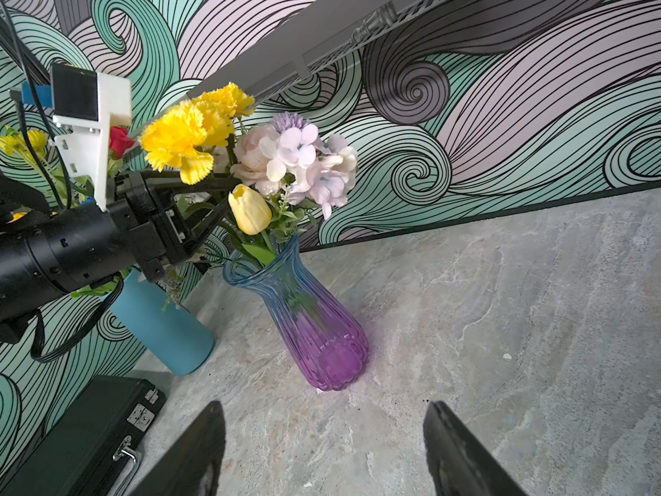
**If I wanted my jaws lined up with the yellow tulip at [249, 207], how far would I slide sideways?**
left: 64 millimeters

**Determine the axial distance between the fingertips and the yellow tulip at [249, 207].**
191 millimeters

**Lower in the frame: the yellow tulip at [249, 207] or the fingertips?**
the fingertips

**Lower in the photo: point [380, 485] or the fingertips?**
point [380, 485]

